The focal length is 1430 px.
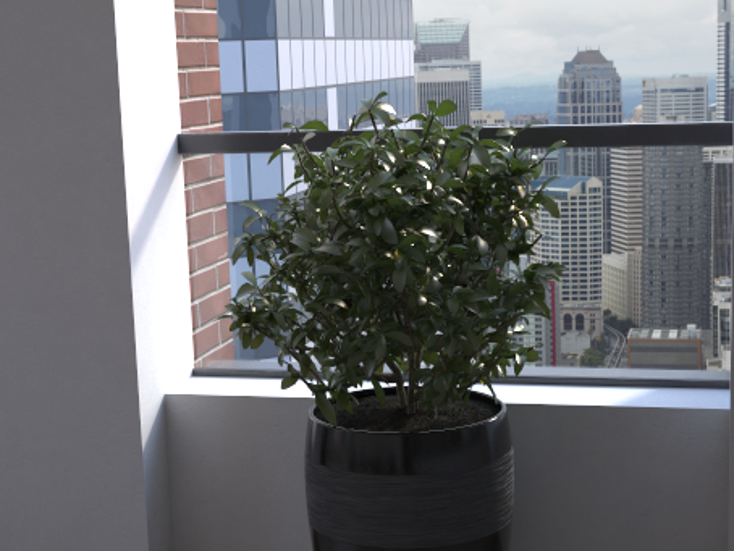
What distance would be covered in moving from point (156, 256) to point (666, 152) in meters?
1.19

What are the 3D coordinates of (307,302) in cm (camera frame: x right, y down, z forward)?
(-11, 5, 275)

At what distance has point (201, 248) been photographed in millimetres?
3525

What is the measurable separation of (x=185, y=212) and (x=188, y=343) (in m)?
0.32

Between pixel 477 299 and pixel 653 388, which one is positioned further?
pixel 653 388

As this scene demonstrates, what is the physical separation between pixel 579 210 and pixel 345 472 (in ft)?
2.89

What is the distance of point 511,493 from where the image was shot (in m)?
2.95

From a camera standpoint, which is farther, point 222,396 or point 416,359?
point 222,396

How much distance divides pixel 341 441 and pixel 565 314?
0.75 metres

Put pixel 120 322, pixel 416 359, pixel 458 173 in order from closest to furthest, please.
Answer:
pixel 458 173 → pixel 416 359 → pixel 120 322

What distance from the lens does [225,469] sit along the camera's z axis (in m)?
3.39

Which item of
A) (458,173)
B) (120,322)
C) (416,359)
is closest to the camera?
(458,173)

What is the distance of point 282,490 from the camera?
3.36 m

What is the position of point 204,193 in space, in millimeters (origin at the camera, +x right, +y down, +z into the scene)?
(-396, -200, 3501)

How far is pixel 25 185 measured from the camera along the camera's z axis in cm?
323

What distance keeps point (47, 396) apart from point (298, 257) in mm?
958

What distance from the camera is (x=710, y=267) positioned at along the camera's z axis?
3235 millimetres

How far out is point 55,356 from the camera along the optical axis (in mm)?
3283

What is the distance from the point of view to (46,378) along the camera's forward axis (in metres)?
3.30

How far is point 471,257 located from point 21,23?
1.18 metres

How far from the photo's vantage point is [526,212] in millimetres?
2894

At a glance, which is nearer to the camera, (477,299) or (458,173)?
(477,299)

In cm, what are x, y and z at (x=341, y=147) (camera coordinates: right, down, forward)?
(-5, -25, 288)
